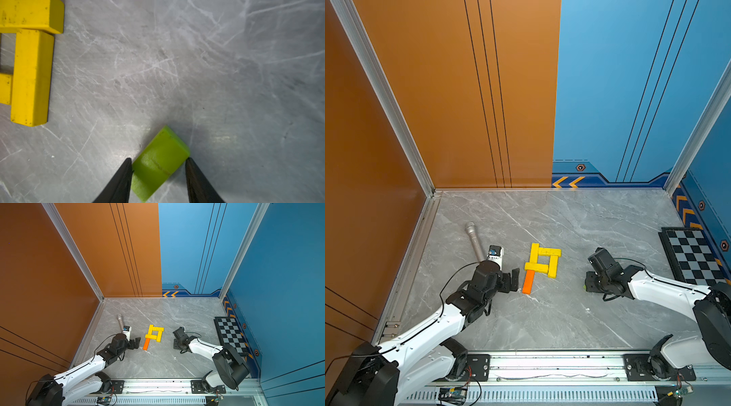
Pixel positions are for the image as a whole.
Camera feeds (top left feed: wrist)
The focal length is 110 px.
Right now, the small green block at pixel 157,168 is 0.3 centimeters from the gripper tips.
